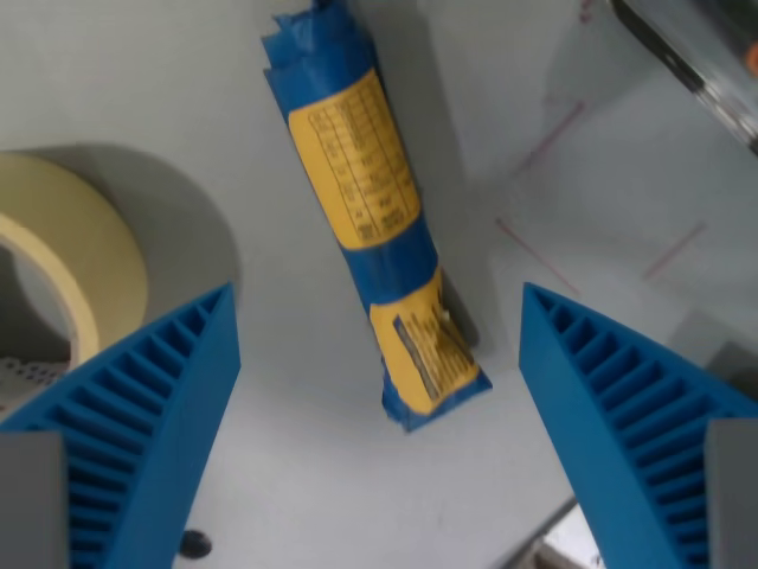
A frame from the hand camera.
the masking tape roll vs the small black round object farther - The small black round object
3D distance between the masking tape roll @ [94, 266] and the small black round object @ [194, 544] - 15.5 centimetres
